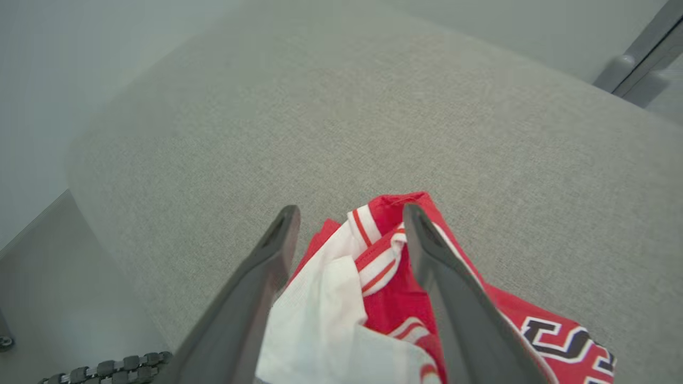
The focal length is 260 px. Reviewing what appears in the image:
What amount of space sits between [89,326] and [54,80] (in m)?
0.47

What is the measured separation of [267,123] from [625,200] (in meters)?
0.35

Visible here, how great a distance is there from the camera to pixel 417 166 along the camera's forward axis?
248mm

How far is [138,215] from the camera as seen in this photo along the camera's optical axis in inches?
11.20

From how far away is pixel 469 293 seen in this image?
67 millimetres

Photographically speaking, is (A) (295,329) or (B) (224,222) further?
(B) (224,222)

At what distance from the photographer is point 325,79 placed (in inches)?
12.52

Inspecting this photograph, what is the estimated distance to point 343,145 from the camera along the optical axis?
0.886 feet

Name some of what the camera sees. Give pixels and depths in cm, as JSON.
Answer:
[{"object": "garment", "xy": [374, 287], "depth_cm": 16.5}]

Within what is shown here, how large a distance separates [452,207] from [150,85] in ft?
1.44

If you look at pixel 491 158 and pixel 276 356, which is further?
pixel 491 158

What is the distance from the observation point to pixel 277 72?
0.34 meters

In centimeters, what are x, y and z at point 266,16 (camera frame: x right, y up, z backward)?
(-11.8, 27.6, -41.1)

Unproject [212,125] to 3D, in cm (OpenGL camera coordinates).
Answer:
(-15.3, 7.8, -31.1)

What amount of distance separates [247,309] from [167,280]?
0.25 meters

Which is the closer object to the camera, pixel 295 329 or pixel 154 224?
pixel 295 329

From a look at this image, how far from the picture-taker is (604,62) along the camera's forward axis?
501 millimetres

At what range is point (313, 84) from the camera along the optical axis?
0.32 metres
